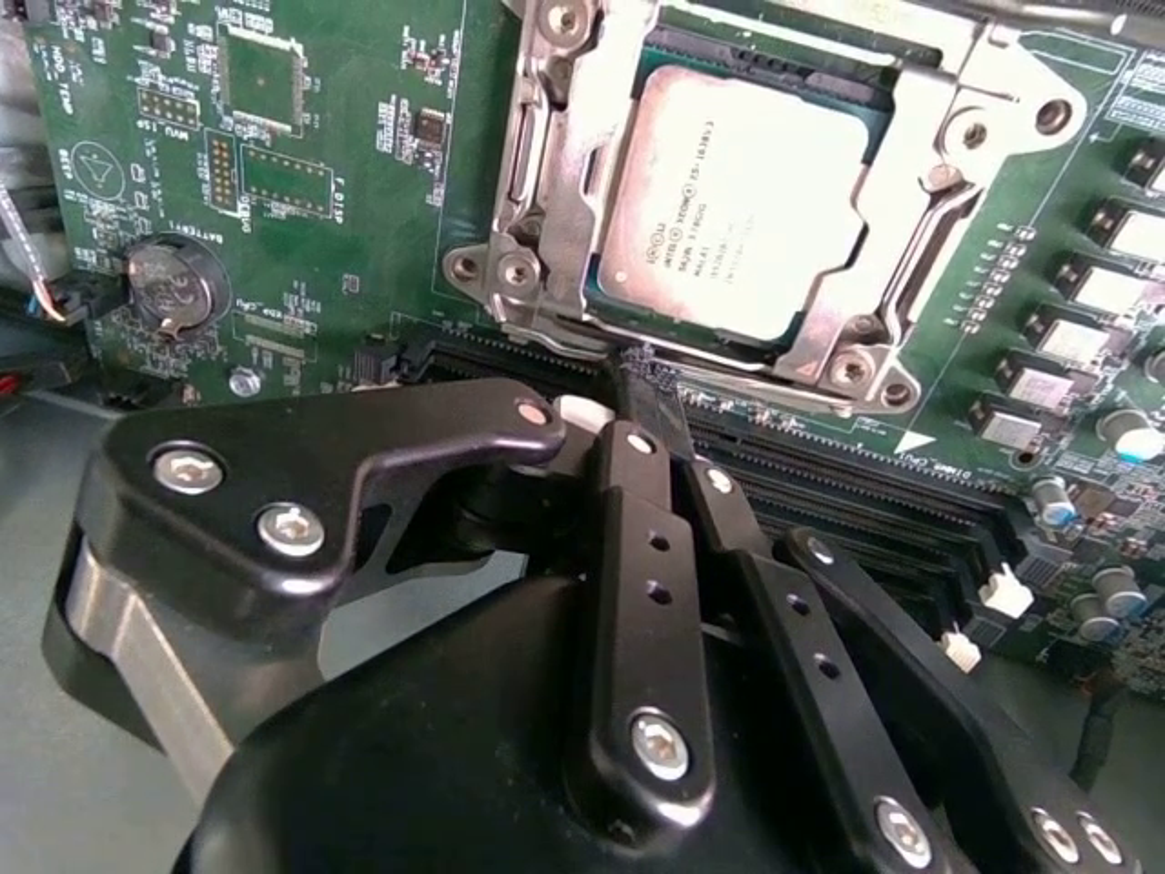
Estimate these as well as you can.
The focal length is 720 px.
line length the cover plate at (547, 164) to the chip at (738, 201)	35 millimetres
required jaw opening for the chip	44 millimetres
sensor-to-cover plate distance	132 millimetres
